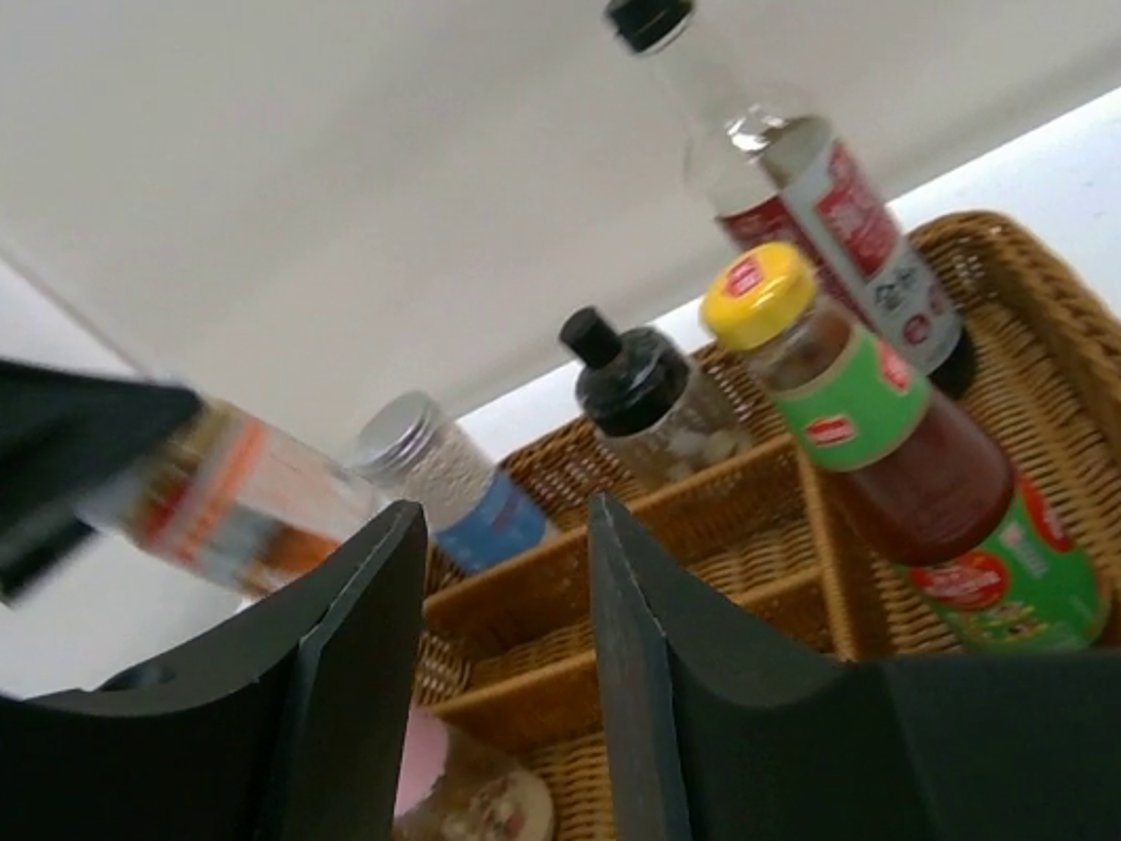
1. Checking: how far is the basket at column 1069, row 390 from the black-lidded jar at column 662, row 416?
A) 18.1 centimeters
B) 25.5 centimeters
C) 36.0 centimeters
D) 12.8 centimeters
A) 18.1 centimeters
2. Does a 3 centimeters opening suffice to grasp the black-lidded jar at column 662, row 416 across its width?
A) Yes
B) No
B) No
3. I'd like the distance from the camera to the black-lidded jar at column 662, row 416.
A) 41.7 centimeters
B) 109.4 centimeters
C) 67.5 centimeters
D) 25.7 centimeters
A) 41.7 centimeters
